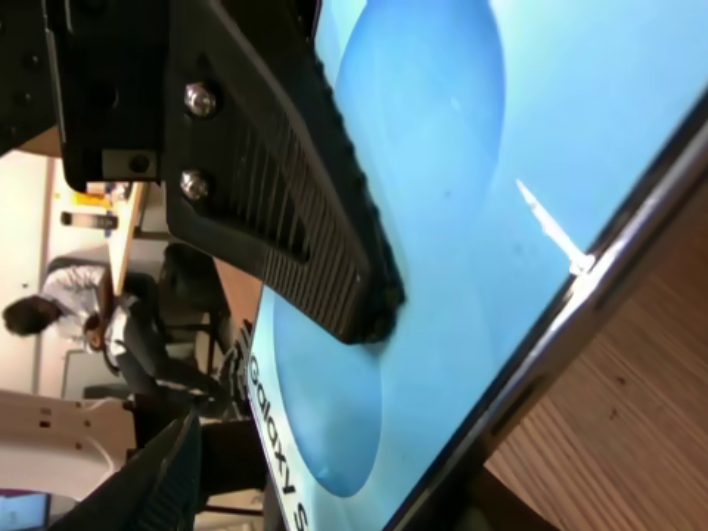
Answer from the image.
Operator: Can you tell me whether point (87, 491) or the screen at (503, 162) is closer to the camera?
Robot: screen at (503, 162)
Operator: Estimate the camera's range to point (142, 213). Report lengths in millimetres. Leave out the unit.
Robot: 2119
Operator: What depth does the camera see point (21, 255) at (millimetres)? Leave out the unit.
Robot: 2383
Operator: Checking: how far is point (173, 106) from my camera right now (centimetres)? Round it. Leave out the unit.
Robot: 10
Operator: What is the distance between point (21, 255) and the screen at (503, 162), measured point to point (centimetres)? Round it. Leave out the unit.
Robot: 294
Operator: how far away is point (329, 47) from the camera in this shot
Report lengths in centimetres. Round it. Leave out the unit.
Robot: 8
